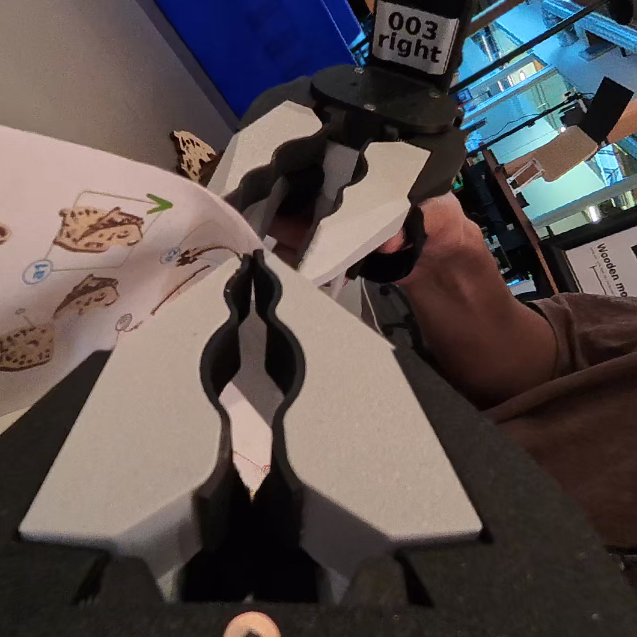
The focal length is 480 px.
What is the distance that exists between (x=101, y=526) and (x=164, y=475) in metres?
0.011

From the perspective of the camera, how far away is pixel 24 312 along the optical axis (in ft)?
0.348

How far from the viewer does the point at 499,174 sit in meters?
2.573

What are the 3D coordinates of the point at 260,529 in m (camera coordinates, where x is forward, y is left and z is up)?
(0.200, 0.026, -0.087)

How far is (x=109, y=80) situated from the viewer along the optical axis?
0.251 meters

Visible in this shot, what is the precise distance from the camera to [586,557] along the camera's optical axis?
6.7 centimetres

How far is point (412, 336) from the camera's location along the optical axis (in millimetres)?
565

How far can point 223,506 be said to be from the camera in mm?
76

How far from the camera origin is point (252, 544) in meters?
0.194

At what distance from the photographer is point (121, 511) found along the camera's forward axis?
0.064 metres

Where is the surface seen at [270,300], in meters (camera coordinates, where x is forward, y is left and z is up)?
(0.119, 0.013, 0.004)

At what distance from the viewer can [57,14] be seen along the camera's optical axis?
0.232m

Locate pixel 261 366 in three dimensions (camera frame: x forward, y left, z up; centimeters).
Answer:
(28.0, 3.6, -2.8)

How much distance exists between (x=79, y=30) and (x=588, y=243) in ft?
2.133
